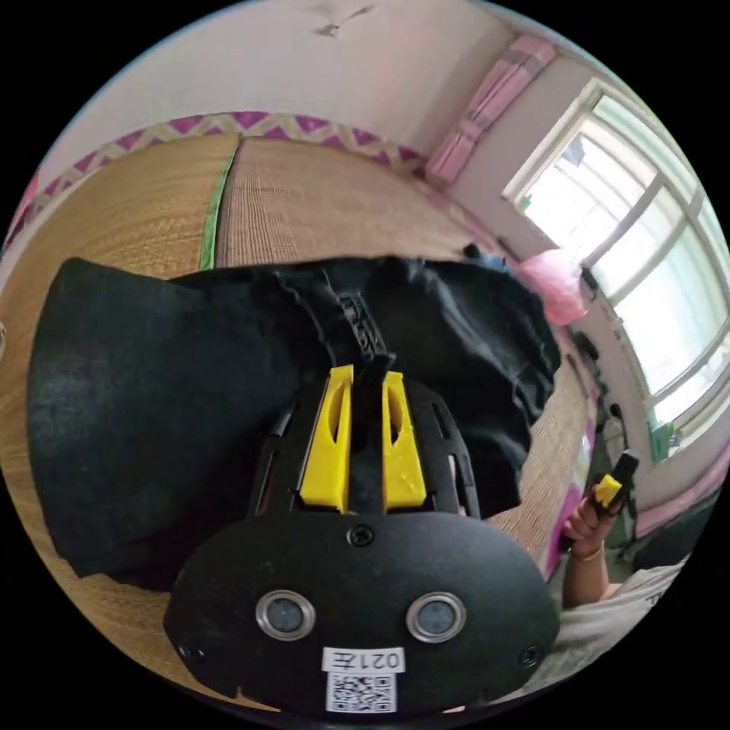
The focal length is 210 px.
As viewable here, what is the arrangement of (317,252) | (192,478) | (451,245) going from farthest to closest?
(451,245) > (317,252) > (192,478)

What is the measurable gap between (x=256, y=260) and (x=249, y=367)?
13.4cm

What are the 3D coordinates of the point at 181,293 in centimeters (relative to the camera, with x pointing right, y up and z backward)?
(-15.9, 6.5, -13.6)

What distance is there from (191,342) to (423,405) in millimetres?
162

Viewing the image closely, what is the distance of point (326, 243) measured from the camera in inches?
10.40

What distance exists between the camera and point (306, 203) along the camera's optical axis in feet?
1.043

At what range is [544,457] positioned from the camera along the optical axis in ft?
0.833

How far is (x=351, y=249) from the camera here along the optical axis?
281 millimetres

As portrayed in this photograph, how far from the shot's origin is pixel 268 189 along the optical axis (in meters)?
0.302

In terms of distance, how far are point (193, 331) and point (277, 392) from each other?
83mm

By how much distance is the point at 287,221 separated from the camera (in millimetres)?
259

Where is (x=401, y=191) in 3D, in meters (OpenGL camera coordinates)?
(0.137, 0.727, -0.691)

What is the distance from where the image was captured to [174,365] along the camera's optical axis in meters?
0.113

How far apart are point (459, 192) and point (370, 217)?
1.399m

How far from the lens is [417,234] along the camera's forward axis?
440 mm

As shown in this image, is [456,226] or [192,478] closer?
[192,478]

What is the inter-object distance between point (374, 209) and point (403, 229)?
0.295ft

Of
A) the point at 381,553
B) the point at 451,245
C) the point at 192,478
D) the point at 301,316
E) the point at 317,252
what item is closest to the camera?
the point at 381,553

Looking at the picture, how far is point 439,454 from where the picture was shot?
0.073m

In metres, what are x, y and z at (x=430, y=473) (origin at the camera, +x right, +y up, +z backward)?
(0.021, -0.035, -0.067)

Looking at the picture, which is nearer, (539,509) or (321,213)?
(539,509)

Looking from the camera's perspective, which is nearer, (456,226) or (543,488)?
(543,488)

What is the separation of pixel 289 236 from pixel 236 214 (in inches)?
3.83
